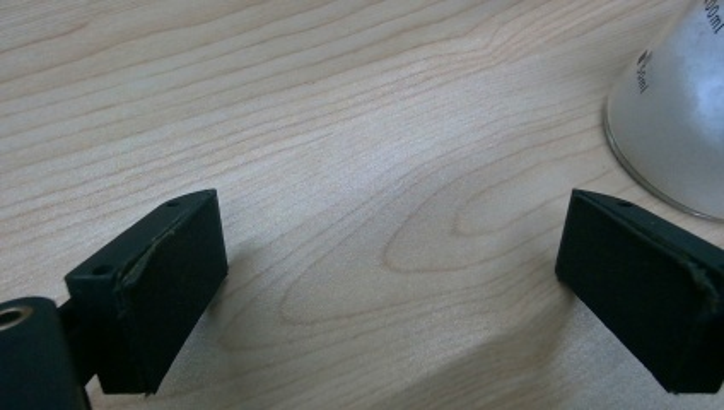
**Depth check: is the spot at x=673, y=110 in front of point x=605, y=64 from the camera's point of view? Return JSON.**
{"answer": true}

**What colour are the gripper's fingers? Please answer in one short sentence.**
The gripper's fingers are black.

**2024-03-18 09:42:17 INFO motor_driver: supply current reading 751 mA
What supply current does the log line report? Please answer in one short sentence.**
The log line reports a supply current of 751 mA.

**Which has more distance from the camera: point x=241, y=210 or point x=277, y=67? Return JSON.**
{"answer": "point x=277, y=67"}

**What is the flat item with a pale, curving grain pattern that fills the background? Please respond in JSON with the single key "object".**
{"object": "wooden surface"}

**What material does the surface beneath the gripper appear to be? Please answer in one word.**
Wood

**Please determine how far apart the spot at x=673, y=110 and point x=308, y=304 are. Report lengths in millimeters. Return JSON.**
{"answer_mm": 131}

**What's the camera's distance to point x=589, y=137 in millimeters? Return JSON.**
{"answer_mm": 144}

